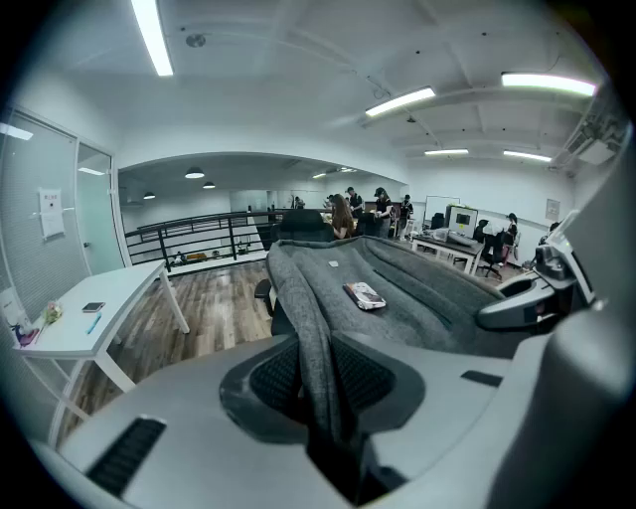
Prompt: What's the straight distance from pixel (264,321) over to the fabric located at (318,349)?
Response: 1.51 m

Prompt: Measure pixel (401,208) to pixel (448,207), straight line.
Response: 3.20 m

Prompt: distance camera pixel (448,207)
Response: 1.80 m

